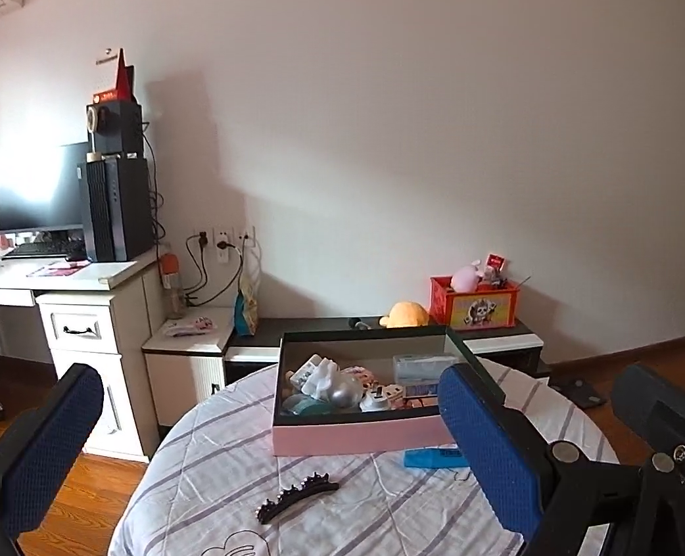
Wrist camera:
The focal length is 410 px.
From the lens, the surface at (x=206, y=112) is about 145 centimetres away.
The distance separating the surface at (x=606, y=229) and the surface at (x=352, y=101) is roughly 138 centimetres.
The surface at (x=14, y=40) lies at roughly 124 centimetres from the camera.
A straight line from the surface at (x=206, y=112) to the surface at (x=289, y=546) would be 154 centimetres long.
